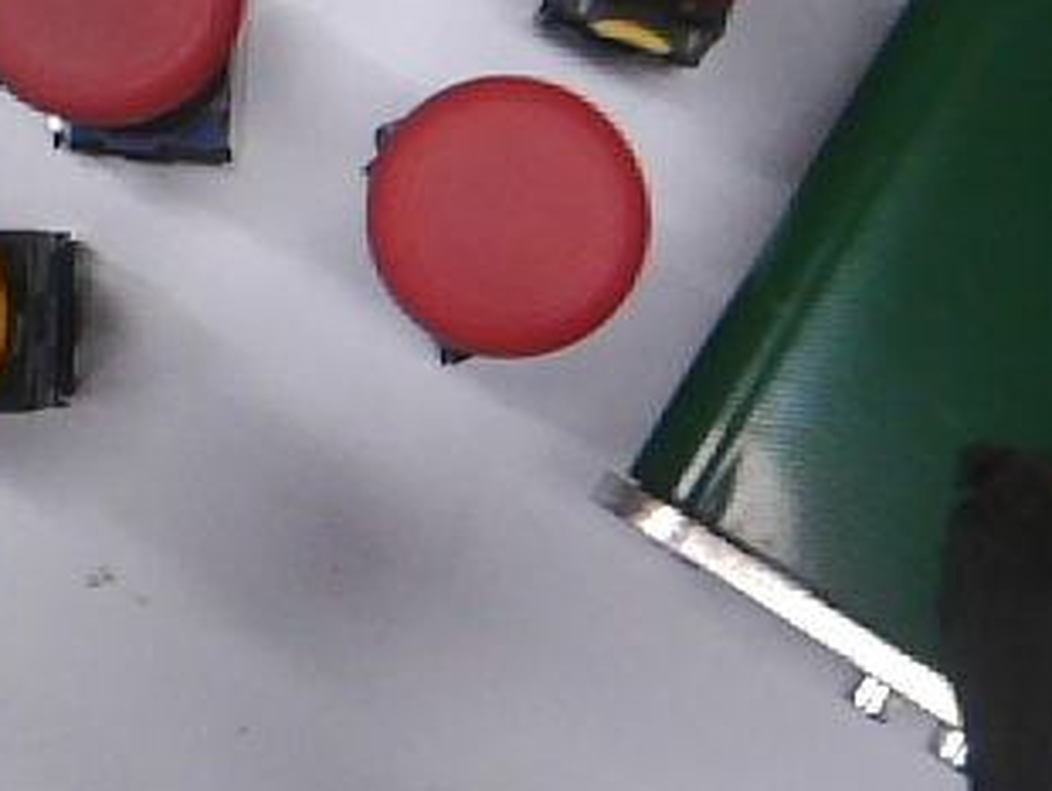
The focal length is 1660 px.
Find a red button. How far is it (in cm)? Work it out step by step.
Pixel: (507, 195)
Edge pixels: (368, 217), (646, 217)
Size in pixels = 646 − 368 = 278 px
Physical size ≈ 3.7 cm
Depth = focal length × physical size / size in pixels = 1660 × 3.7 / 278 = 22.1 cm
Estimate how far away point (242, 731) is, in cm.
28.6
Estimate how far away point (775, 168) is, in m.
0.30
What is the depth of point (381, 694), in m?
0.29
